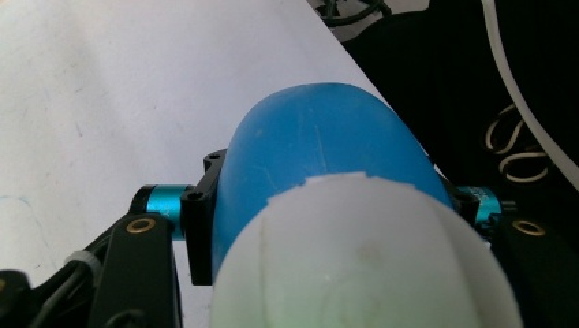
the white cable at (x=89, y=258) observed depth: 8.7 centimeters
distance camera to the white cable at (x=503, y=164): 33.0 centimeters
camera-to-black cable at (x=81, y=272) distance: 8.3 centimeters
